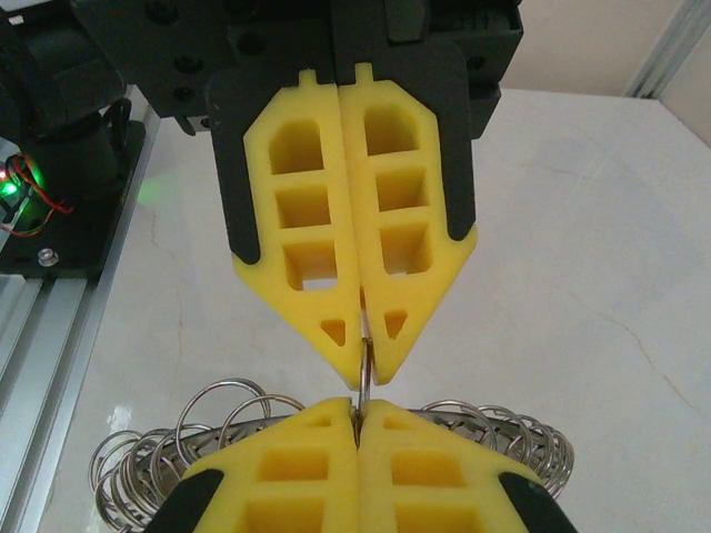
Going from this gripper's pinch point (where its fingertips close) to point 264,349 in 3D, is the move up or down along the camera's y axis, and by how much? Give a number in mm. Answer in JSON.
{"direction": "down", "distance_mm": 24}

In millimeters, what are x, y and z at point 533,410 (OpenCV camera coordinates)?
(125, 100, 300)

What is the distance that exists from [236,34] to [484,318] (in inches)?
11.82

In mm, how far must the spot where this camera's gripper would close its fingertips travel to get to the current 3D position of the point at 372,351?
16

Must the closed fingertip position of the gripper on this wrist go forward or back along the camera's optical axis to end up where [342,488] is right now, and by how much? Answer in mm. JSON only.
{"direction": "back", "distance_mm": 34}

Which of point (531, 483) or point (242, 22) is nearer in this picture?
point (531, 483)

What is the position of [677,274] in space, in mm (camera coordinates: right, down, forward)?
(307, 8, 410)

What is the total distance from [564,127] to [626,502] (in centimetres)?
46.0

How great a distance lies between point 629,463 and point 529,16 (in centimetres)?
58.9

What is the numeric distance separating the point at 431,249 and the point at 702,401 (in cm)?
35.2

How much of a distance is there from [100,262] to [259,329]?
13.4 cm

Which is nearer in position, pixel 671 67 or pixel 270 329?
pixel 270 329

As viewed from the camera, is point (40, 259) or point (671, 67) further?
point (671, 67)

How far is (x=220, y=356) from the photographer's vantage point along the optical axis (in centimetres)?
29.8

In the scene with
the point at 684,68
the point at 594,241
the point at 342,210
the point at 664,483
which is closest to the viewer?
the point at 342,210

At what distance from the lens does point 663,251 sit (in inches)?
16.89

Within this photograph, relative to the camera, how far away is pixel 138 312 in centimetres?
31.2

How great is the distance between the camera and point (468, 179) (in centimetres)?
9.1

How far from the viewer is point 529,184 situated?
0.473 m

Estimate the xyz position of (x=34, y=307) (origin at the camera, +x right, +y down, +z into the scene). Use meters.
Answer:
(-0.226, 0.029, 0.307)

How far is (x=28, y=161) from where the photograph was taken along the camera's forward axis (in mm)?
328

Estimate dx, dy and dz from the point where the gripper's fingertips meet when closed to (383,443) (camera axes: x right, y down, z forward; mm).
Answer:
(4, -4, -22)

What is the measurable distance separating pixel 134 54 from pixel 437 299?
86 millimetres

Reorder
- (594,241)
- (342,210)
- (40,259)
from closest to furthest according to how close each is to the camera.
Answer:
(342,210)
(40,259)
(594,241)

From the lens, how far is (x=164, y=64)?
0.102 m

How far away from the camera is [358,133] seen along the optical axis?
3.52 inches

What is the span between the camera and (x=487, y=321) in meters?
0.346
